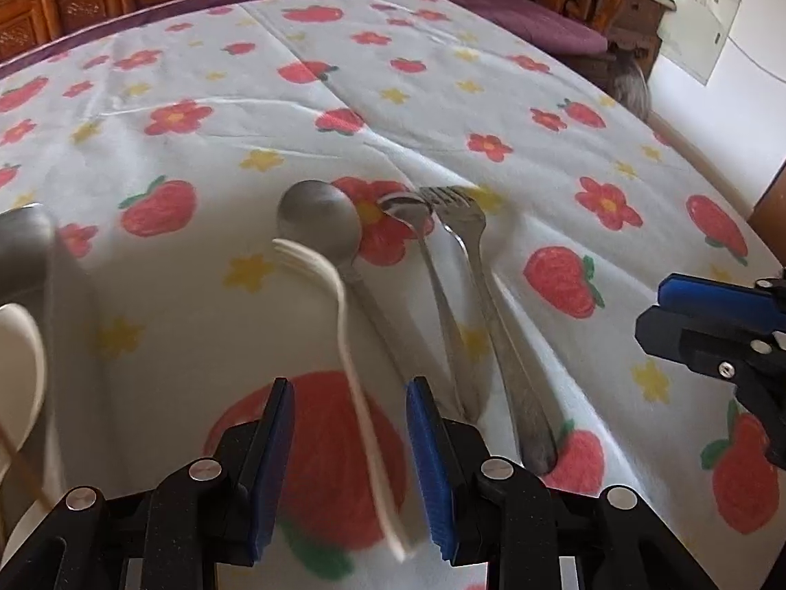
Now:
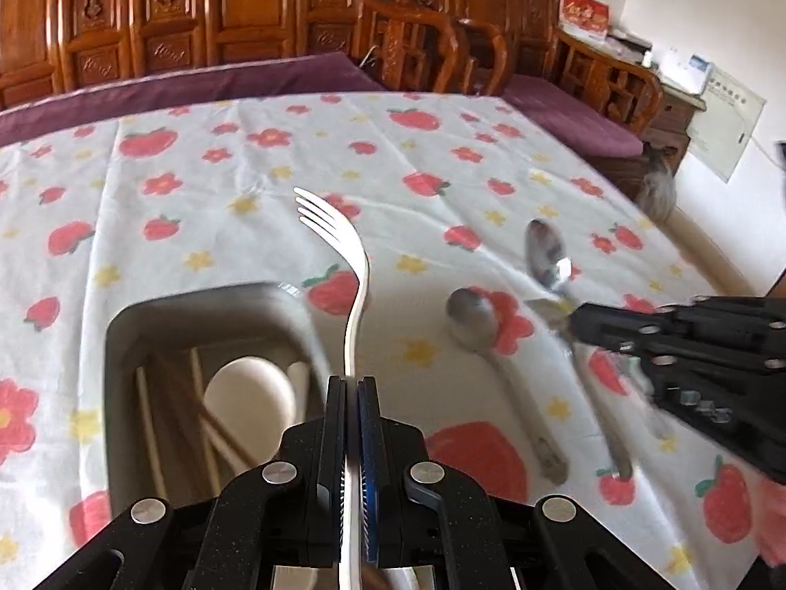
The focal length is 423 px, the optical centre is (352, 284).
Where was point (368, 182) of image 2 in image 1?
[235, 80]
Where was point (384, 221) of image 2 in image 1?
[241, 117]
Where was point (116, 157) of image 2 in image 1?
out of view
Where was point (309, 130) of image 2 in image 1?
[183, 43]
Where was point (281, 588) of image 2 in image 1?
out of view
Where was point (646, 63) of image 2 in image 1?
out of view
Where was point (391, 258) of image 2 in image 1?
[237, 156]
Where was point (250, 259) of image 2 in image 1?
[73, 188]
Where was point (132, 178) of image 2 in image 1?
out of view
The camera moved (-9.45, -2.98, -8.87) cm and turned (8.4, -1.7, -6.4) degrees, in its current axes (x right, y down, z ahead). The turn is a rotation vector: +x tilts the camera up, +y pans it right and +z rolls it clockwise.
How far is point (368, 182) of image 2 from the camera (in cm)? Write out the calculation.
In image 1: (235, 80)
Lens distortion: too large to triangulate
Estimated depth ~ 44.9 cm
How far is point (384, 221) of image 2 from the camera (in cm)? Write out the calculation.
In image 1: (241, 117)
Lens distortion: too large to triangulate
Estimated depth ~ 40.0 cm
